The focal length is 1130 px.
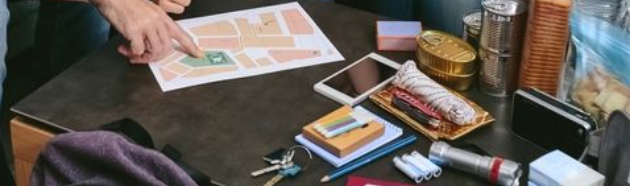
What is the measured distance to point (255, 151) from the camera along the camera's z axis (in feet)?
4.57

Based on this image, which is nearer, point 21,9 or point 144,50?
point 144,50

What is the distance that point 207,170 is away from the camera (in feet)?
4.41

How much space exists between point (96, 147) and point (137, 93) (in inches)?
8.4

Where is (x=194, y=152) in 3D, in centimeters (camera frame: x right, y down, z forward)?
(-15, 7, 138)

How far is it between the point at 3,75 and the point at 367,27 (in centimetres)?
56

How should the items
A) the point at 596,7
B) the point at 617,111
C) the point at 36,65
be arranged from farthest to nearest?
the point at 36,65
the point at 596,7
the point at 617,111

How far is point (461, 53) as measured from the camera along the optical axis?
1.54 m

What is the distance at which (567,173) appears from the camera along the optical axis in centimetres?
127

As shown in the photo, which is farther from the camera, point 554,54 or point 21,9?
point 21,9

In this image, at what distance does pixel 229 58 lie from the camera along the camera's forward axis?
1.61 meters

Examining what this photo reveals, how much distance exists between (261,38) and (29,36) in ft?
2.34

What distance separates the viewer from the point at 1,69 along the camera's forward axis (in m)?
1.68

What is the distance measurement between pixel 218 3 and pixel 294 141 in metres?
0.45

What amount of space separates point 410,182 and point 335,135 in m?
0.11

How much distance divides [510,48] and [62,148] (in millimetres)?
594

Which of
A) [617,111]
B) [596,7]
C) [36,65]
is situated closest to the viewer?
[617,111]

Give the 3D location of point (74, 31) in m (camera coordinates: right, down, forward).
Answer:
(-0.42, -0.11, 1.95)

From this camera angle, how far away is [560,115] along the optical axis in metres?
1.38

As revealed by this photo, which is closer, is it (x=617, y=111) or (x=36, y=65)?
(x=617, y=111)

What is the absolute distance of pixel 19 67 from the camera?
7.73 feet

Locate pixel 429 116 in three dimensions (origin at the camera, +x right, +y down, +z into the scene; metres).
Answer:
(0.14, 0.03, 1.44)

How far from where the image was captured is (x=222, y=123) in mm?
1450
